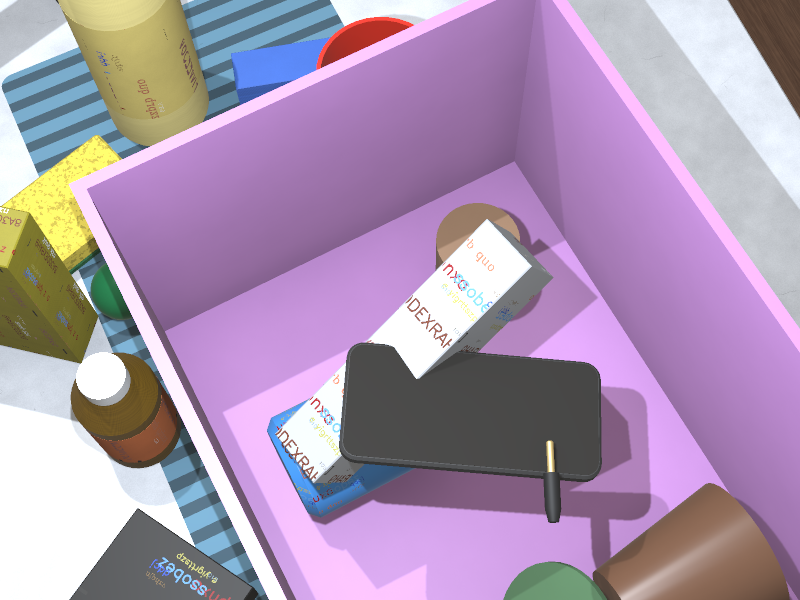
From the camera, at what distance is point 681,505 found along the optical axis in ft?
2.502

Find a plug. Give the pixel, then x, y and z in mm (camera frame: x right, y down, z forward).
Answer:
(552,487), at (82, 101, 669)

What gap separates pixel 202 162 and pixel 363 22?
19.8 centimetres

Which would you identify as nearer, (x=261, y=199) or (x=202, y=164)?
(x=202, y=164)

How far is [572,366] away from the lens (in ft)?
2.326

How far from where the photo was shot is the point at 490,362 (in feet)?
2.315

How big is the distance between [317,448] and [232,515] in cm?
11.8

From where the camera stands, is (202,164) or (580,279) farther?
(580,279)

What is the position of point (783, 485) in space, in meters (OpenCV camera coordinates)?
(0.226, 0.110, 0.731)

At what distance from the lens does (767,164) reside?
921 millimetres

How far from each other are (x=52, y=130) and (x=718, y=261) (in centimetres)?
52.7

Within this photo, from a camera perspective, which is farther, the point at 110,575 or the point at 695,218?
the point at 110,575

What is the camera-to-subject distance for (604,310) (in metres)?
0.874

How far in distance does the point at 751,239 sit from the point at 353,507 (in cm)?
34.7

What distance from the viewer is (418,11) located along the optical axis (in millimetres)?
979

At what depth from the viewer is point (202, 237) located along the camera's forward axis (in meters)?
0.785

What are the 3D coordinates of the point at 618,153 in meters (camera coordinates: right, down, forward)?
(0.129, -0.086, 0.730)

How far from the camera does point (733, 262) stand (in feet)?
2.144

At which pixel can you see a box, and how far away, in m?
[426,335], 0.698 m
